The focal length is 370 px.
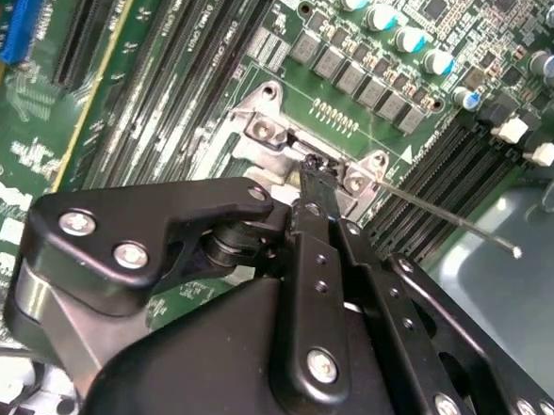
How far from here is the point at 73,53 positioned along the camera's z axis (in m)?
0.129

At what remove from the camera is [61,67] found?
0.429 feet

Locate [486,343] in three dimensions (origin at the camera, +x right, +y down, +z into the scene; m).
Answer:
(0.056, 0.036, 0.098)

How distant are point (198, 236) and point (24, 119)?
0.334ft

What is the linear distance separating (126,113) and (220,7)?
0.054 metres

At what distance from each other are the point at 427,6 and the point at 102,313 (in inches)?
5.64

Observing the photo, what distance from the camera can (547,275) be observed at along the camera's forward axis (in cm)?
14.5

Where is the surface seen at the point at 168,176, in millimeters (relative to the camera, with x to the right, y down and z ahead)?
(-47, -13, 160)

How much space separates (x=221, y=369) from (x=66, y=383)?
0.239 metres

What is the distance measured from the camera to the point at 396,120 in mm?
151

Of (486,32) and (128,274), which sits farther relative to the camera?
(486,32)

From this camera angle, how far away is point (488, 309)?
16.0 cm

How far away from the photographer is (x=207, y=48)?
0.451 ft

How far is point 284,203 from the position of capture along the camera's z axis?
0.134 metres

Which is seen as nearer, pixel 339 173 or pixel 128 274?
pixel 128 274

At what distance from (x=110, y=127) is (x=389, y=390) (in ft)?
0.442

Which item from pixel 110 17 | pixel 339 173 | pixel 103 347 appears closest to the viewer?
pixel 103 347

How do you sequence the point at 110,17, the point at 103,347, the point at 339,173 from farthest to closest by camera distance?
the point at 339,173
the point at 110,17
the point at 103,347

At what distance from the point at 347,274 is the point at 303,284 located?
0.099ft

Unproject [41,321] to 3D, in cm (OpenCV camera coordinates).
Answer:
(-4.4, 2.1, 7.0)

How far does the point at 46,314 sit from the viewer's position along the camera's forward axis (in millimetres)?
69

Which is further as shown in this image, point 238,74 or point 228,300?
point 238,74

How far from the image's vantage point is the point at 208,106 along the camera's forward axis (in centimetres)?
14.7
